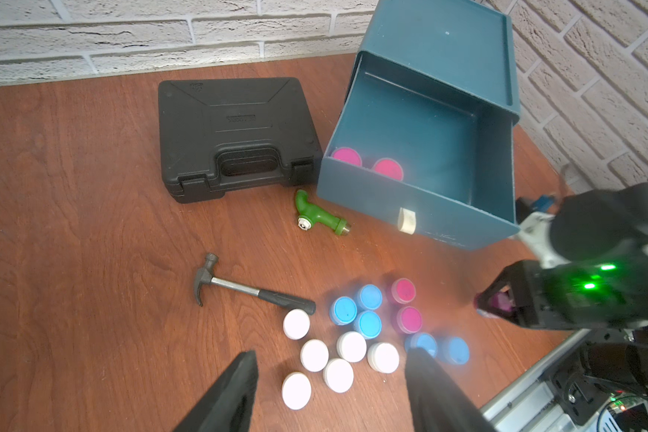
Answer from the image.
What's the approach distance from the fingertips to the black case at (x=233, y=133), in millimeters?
Something like 336mm.
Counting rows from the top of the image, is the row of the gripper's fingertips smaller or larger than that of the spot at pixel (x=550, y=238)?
The row number is larger for the gripper's fingertips.
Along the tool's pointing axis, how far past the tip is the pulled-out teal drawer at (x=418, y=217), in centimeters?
Roughly 15.2cm ahead of the tips.
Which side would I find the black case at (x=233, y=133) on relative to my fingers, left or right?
Looks like left.
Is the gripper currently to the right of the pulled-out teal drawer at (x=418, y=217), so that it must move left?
No
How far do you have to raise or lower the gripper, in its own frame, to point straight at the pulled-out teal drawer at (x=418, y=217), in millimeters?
Move the gripper 22mm down.
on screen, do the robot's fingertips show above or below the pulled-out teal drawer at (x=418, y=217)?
In the photo, the robot's fingertips are below the pulled-out teal drawer at (x=418, y=217).
